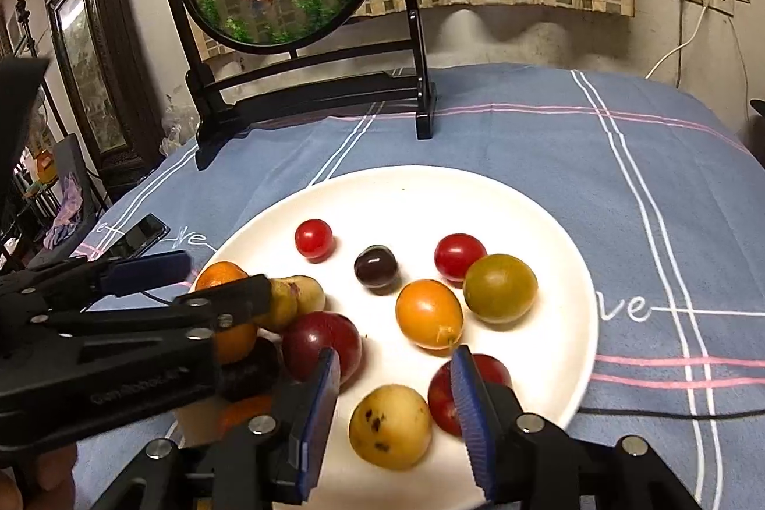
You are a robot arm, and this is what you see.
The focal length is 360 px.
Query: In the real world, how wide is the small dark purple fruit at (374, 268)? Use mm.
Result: My estimate is 26 mm.
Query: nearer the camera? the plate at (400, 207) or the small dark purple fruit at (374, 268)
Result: The small dark purple fruit, I think.
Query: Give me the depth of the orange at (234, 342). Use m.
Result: Depth: 0.165 m.
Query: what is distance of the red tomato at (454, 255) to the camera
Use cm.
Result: Depth: 20.9 cm.
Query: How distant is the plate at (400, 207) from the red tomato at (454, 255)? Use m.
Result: They're about 0.088 m apart.
